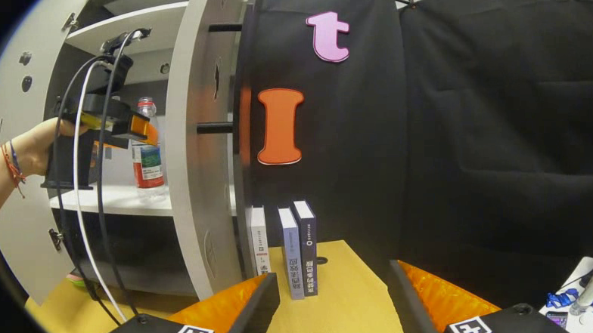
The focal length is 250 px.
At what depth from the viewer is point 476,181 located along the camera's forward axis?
29.14 inches

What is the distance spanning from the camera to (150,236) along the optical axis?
0.649 m

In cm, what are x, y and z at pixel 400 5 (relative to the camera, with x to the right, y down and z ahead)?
(54.9, -105.2, 98.6)

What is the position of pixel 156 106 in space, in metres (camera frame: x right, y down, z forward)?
(-0.440, -0.209, 0.637)

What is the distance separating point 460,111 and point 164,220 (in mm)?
1204

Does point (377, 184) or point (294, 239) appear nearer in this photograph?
point (294, 239)

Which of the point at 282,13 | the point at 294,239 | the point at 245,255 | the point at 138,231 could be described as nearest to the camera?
the point at 245,255

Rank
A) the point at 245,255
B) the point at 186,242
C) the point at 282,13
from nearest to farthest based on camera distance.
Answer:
the point at 186,242 → the point at 245,255 → the point at 282,13

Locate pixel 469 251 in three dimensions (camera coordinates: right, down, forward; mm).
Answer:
(697, 404, 746)

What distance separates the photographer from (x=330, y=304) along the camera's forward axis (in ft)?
1.836

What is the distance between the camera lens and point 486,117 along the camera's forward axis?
0.690m

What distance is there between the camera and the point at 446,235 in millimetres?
841

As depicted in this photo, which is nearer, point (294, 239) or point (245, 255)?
point (245, 255)

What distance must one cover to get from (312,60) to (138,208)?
2.844 ft

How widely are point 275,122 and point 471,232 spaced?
0.925 meters

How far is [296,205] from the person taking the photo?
68.9cm

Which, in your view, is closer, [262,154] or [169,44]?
[169,44]

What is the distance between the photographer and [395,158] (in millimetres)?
999

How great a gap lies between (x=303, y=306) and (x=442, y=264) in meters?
0.693

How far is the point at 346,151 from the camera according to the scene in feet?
3.178

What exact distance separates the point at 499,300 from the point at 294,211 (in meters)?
0.973

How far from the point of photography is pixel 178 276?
47.3 centimetres

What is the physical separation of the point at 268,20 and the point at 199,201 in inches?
39.37
